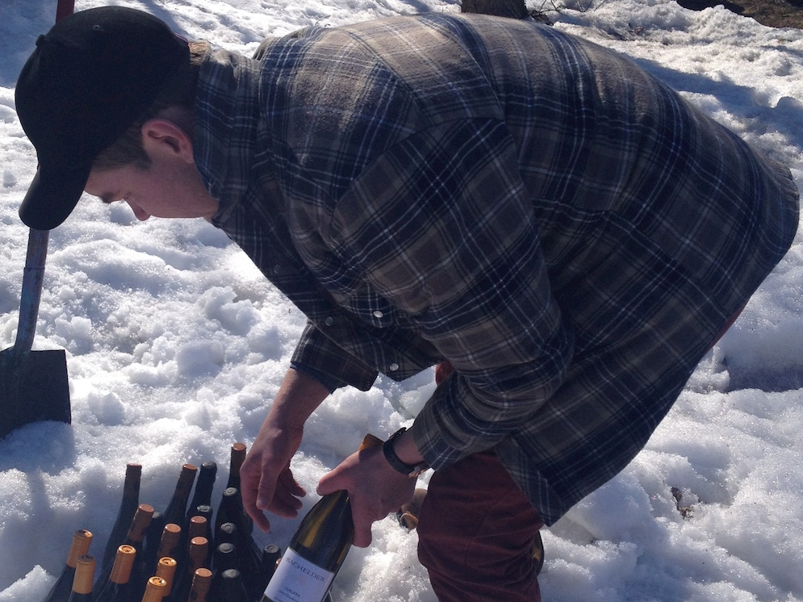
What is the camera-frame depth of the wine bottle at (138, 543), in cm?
253.1
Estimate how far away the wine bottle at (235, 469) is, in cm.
284.6
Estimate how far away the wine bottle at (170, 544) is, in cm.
246.9
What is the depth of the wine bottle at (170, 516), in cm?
273.4
